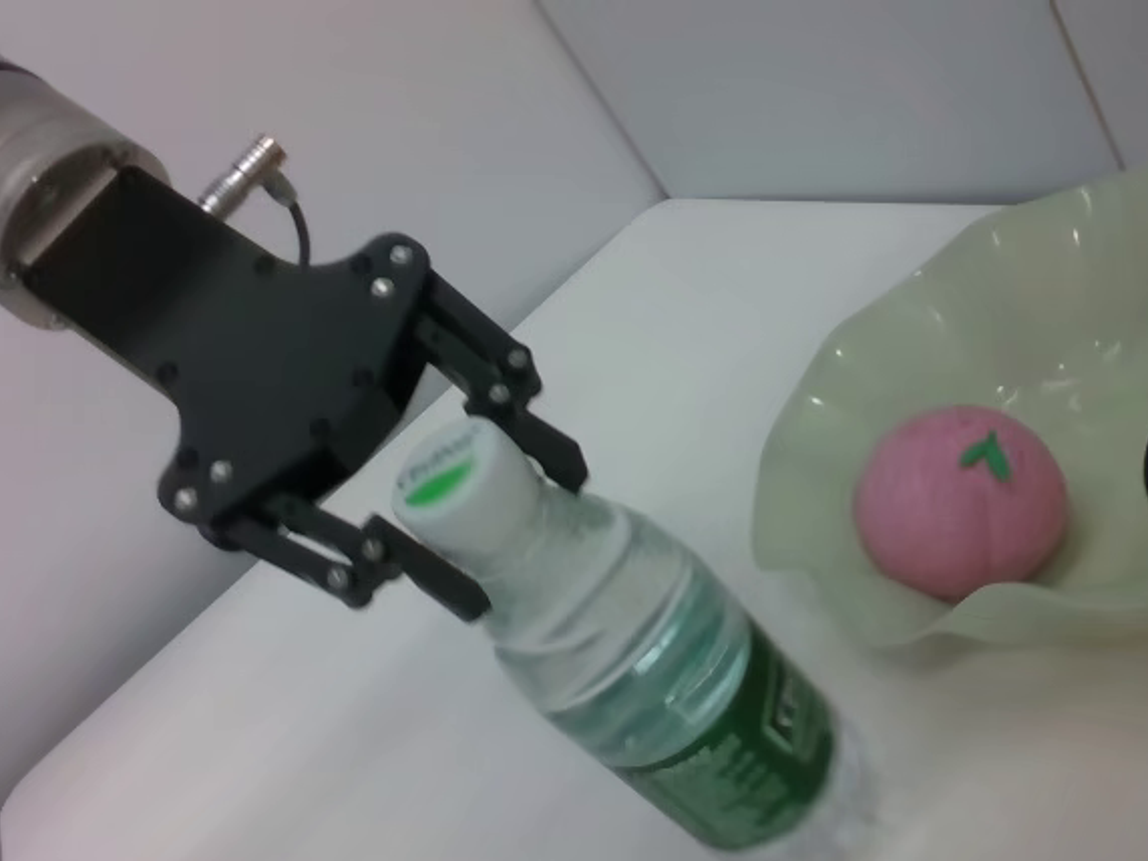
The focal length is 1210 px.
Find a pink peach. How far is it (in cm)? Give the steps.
Pixel: (964, 501)
Opposite edges: (858, 535), (1058, 468)
Size in pixels = √((1058 - 858)² + (535 - 468)²) = 211 px
Real size ≈ 6.7 cm
Depth = focal length · real size / size in pixels = 1210 · 6.7 / 211 = 38.4 cm
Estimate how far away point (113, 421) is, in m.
0.79
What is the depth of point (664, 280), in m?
0.78
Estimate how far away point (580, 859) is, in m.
0.43
